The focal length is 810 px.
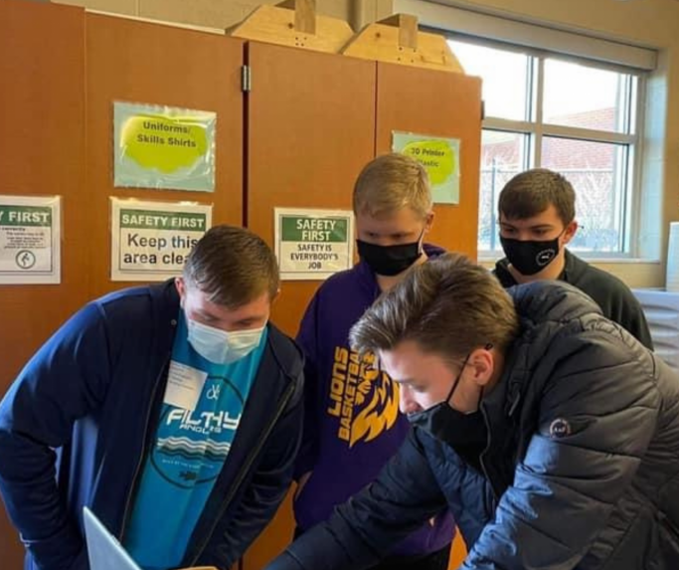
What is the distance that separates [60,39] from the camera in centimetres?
189

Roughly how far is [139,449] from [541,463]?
741 mm

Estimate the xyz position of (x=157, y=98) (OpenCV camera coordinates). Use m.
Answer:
(-0.46, -0.47, 2.05)

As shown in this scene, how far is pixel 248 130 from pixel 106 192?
0.42 m

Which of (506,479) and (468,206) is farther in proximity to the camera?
(468,206)

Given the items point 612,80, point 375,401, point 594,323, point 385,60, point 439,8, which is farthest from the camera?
point 612,80

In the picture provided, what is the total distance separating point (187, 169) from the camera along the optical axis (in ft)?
6.89

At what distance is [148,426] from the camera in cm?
146

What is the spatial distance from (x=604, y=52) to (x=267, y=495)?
3.30m

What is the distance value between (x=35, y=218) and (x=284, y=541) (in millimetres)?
1109

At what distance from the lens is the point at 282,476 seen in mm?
1612

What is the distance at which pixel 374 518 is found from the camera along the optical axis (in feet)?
4.44

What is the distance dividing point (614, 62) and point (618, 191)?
27.3 inches

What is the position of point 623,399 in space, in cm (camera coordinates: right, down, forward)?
(37, 15, 106)

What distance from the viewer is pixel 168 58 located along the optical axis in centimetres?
207

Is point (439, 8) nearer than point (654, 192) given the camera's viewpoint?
Yes

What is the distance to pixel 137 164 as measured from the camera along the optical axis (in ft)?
6.66

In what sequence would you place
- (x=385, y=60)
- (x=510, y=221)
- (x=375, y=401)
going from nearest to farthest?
1. (x=375, y=401)
2. (x=510, y=221)
3. (x=385, y=60)

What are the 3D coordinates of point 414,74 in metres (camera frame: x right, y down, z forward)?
(0.23, -0.64, 2.49)

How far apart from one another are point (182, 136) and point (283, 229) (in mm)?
375

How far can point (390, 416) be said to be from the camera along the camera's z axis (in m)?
1.76

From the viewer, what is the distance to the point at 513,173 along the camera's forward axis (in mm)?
3950
